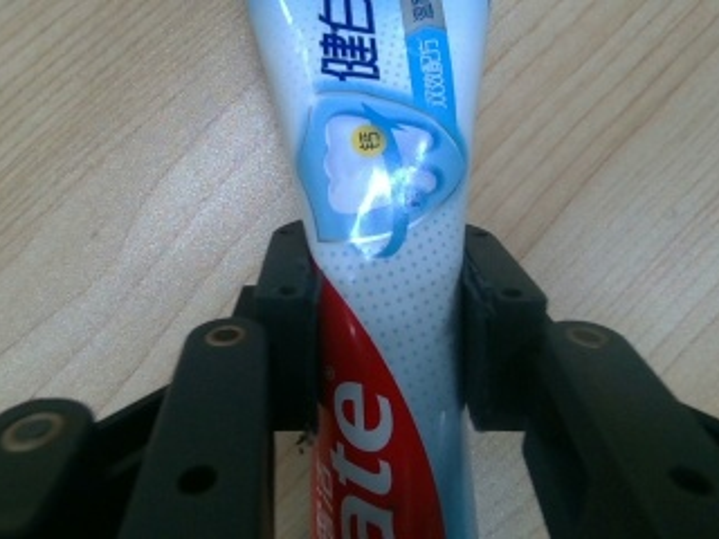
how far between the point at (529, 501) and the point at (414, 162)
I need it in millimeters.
They're about 92 millimeters apart.
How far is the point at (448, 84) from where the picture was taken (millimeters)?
Its depth is about 86 millimeters.
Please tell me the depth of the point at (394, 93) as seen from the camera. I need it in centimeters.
It's 8.4 centimeters away.
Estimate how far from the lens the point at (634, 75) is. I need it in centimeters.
Somewhere near 12.4 centimeters.
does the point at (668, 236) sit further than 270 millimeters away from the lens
No.
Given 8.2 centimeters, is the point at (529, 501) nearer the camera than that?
No.
